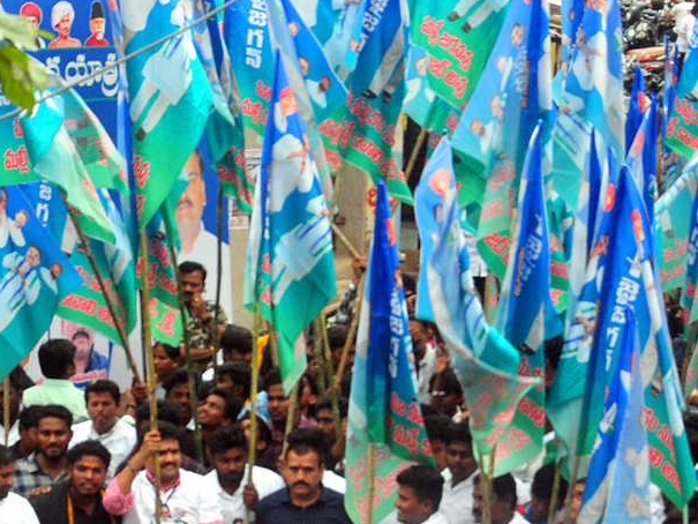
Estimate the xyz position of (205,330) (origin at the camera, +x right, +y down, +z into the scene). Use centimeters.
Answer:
(-92, 44, 1111)

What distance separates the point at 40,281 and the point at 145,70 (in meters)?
1.19

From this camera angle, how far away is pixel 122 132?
377 inches

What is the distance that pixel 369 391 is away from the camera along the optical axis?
727 cm

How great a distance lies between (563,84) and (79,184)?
3.59 metres

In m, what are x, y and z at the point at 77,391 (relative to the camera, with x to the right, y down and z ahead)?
(-1.49, 0.71, 9.48)

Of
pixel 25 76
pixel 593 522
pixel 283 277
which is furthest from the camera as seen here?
pixel 283 277

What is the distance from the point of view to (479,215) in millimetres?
9501

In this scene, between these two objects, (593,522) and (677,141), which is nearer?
(593,522)

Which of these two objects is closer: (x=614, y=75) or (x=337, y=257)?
(x=614, y=75)

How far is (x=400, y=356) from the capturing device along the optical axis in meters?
7.20

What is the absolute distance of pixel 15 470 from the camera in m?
8.30

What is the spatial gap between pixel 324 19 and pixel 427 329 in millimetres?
2214

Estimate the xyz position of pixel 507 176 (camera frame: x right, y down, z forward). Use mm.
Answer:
(818, -446, 9112)

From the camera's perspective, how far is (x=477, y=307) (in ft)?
22.7

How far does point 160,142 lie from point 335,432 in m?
1.76

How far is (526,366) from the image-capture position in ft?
24.5

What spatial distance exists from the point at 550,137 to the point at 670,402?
3005 millimetres

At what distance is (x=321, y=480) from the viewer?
770 cm

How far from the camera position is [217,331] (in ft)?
34.0

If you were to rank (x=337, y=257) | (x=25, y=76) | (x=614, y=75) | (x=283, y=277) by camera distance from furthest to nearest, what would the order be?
(x=337, y=257) → (x=614, y=75) → (x=283, y=277) → (x=25, y=76)

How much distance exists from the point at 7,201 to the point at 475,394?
3001 mm

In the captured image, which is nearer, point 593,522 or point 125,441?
point 593,522
